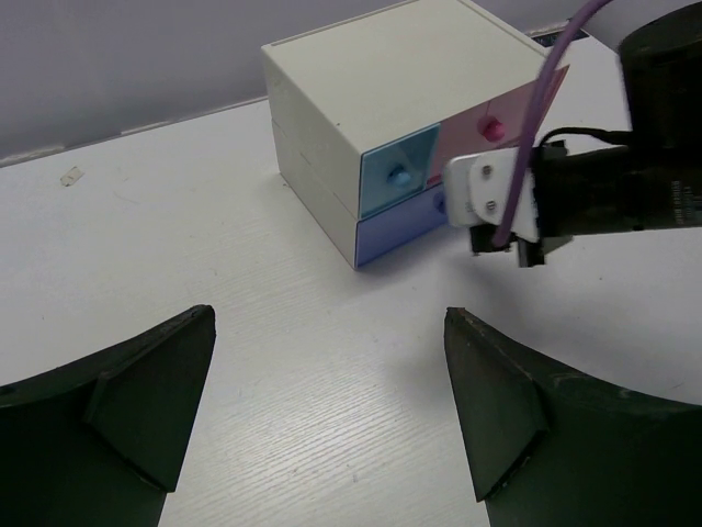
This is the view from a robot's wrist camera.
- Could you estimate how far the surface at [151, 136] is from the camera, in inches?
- 22.2 in
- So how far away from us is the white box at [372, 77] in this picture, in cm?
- 37.2 cm
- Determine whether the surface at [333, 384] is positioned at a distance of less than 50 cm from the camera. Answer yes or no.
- Yes
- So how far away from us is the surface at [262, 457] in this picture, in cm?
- 35.0 cm
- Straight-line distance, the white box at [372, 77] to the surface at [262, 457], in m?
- 0.333 m
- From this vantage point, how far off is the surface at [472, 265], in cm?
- 45.5 cm
